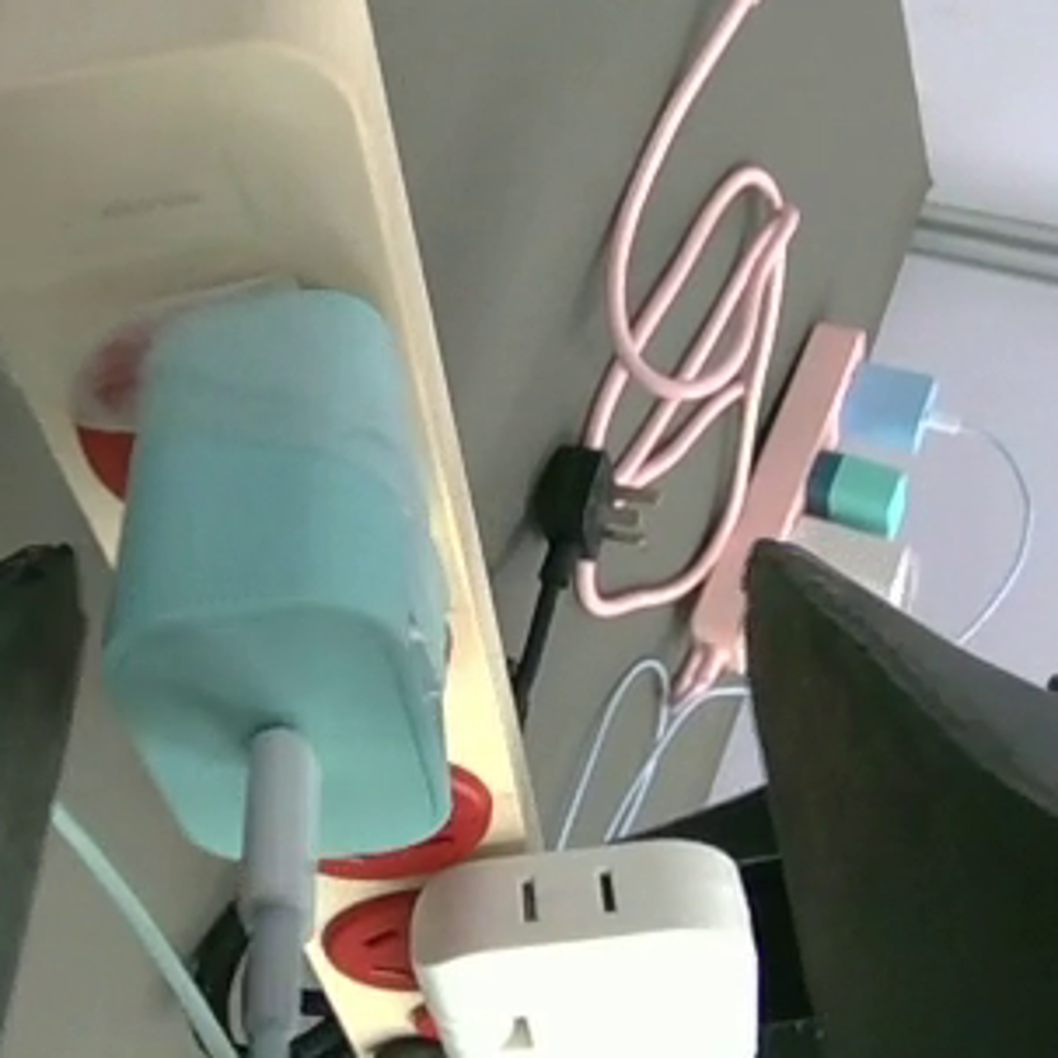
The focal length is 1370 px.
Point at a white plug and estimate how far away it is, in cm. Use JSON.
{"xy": [584, 975], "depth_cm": 21.8}
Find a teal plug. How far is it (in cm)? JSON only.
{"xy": [284, 605], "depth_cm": 10.3}
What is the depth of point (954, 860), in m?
0.09
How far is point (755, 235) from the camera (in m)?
0.61
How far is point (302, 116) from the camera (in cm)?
11.3
